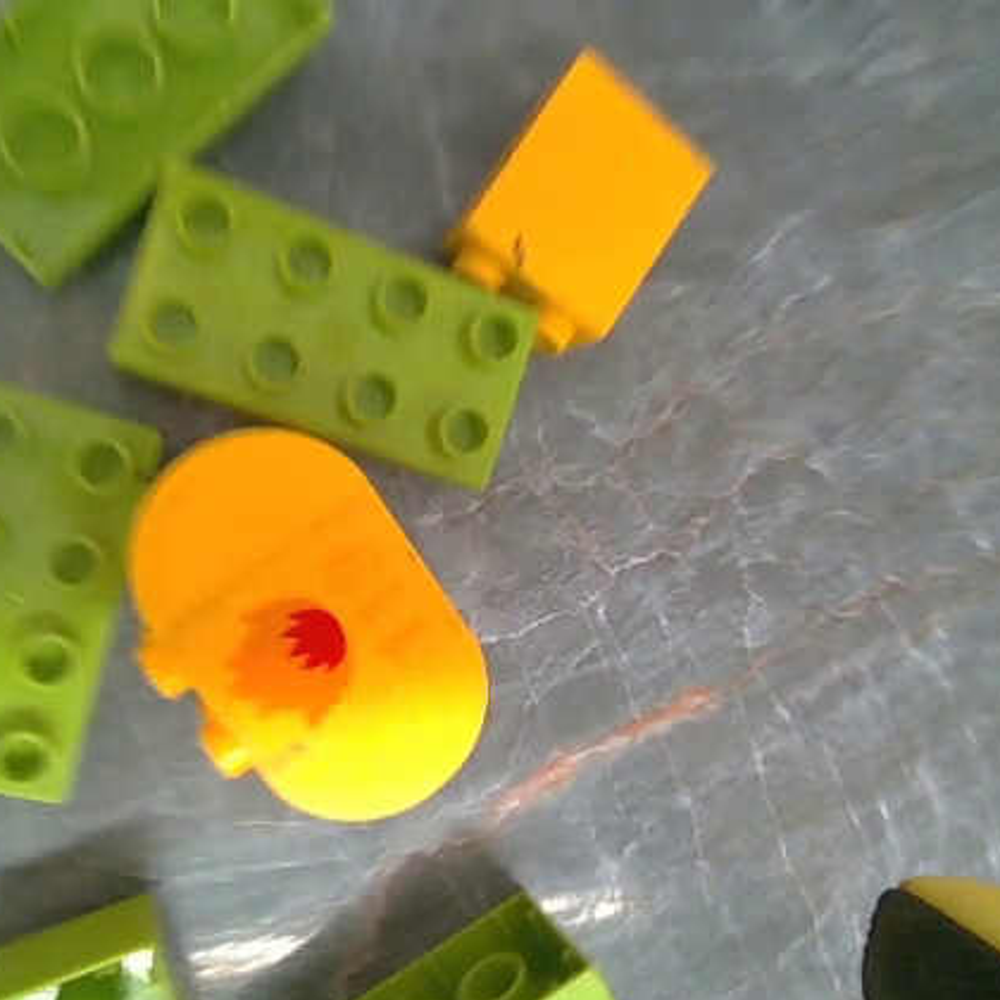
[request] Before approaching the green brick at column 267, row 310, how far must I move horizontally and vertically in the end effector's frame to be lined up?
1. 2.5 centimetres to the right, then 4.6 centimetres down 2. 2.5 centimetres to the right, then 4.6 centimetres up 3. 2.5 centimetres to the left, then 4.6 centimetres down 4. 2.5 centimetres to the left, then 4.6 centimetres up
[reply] 4. 2.5 centimetres to the left, then 4.6 centimetres up
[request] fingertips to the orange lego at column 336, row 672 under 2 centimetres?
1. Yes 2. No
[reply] 2. No
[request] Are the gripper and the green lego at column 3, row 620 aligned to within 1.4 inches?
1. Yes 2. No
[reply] 2. No
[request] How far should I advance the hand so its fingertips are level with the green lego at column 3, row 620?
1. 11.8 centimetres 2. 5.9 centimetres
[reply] 2. 5.9 centimetres
